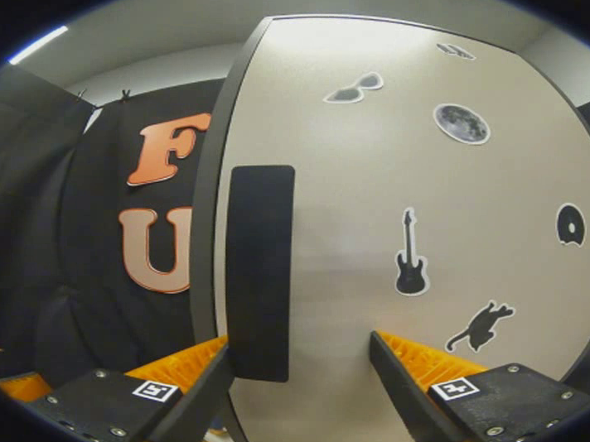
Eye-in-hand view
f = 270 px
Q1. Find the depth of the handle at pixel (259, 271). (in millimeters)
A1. about 124 mm

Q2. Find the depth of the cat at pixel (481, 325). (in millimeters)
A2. about 148 mm

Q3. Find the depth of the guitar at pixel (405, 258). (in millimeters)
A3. about 163 mm

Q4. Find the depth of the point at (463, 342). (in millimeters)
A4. about 147 mm

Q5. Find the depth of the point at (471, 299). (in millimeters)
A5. about 154 mm

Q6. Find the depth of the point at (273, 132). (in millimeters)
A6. about 187 mm

